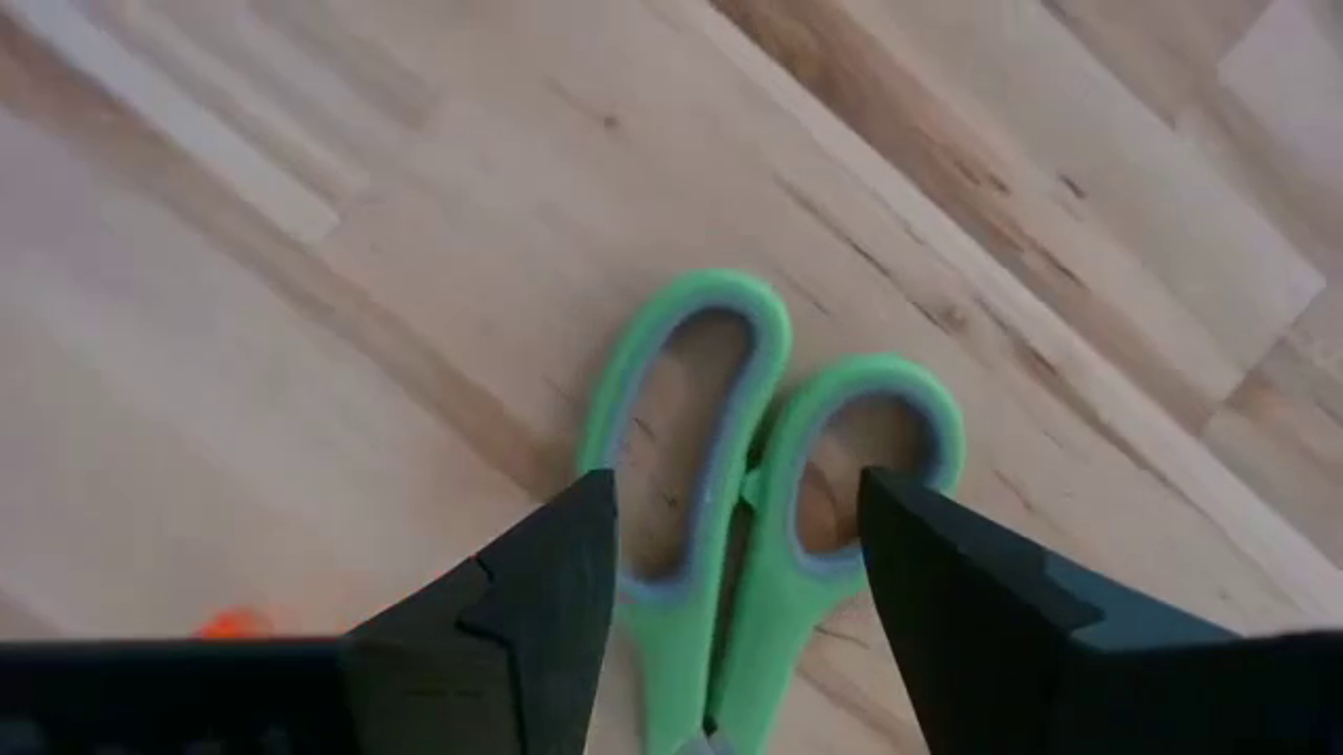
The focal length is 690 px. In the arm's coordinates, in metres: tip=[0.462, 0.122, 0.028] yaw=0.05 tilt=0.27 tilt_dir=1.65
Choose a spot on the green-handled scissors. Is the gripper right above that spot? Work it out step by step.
Green-handled scissors: pixel (725, 514)
Going straight down, the gripper lands at: (738, 465)
Error right in the picture ≈ -0.002 m
Error up in the picture ≈ -0.010 m
Picture right, in the arm's axes = (cos(yaw), sin(yaw)) = (cos(0.05), sin(0.05)) = (0.999, 0.050)
Picture up, in the arm's axes = (-sin(yaw), cos(yaw)) = (-0.050, 0.999)
Move = error right × picture right + error up × picture up = -0.002 × (0.999, 0.050) + (-0.010) × (-0.050, 0.999) = (-0.001, -0.010) m
Goal = tip + move = (0.462, 0.122) + (-0.001, -0.010) = (0.461, 0.112) m
Length of the move = √((-0.001)² + (-0.010)²) = 0.010 m
Lined up (within 0.02 m)? 0.010 < 0.02, so yes
